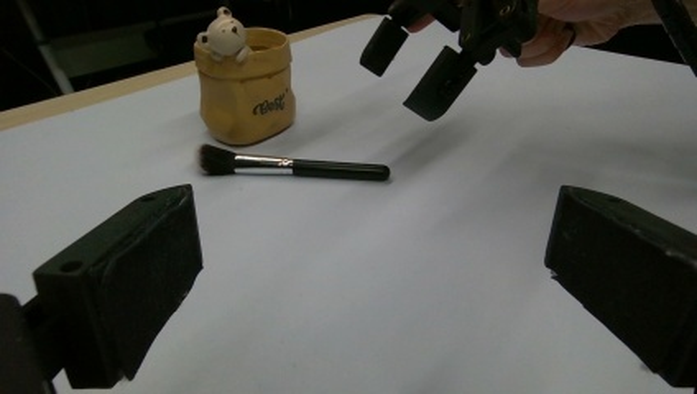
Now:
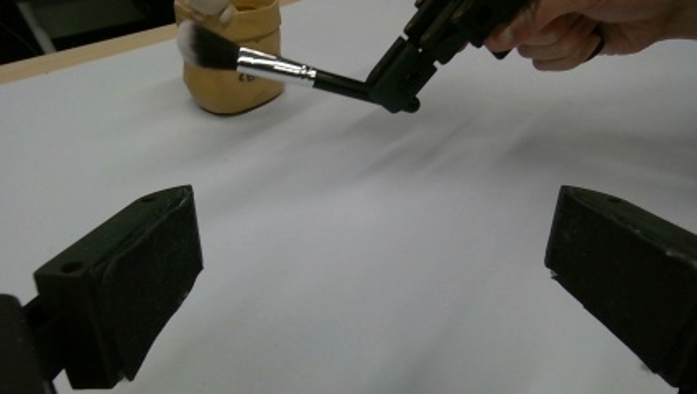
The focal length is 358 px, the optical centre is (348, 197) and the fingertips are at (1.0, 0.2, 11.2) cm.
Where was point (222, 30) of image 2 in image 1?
[238, 69]
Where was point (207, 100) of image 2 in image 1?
[223, 133]
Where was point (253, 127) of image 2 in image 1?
[266, 156]
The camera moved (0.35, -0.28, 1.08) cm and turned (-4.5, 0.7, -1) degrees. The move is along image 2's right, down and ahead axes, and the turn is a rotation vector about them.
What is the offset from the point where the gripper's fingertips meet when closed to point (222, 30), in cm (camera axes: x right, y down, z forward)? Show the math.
In image 1: (238, 69)
Lens distortion: small
Corrected for the turn = (238, 69) rotated by (4.5, -0.7, 1) degrees = (232, 34)
Disparity in x = 232 − 222 = 10 px
Pixels from centre = 232 − 348 = -116 px
Depth = (focal length × move right − pixels from centre × move ahead) ÷ disparity = (358 × 0.35 − (-116) × 1.08) ÷ 10 = (125.3 − (-125.28)) ÷ 10 = 250.58 ÷ 10 = 25.1 cm
Right of the camera ≈ -8.9 cm
Down from the camera ≈ -11.8 cm
Offset = (right, down, depth) − fingertips = (-8.9, -11.8, 25.1) − (1.0, 0.2, 11.2) = (-9.9, -12.0, 13.9) cm
Between the fingers? no
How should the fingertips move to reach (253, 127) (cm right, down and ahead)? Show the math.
In image 1: (266, 156)
Lens distortion: small
Corrected for the turn = (266, 156) rotated by (4.5, -0.7, 1) degrees = (261, 126)
Disparity in x = 261 − 253 = 8 px, too small to triangulate
Depth ≈ 28.4 cm
Right of the camera = (x − centre x) × depth ÷ focal length = (253 − 348) × 28.4 ÷ 358 = -7.5 cm
Down from the camera = (y − centre y) × depth ÷ focal length = (127 − 197) × 28.4 ÷ 358 = -5.6 cm
Offset = (right, down, depth) − fingertips = (-7.5, -5.6, 28.4) − (1.0, 0.2, 11.2) = (-8.5, -5.8, 17.2) cm
Between the fingers? no
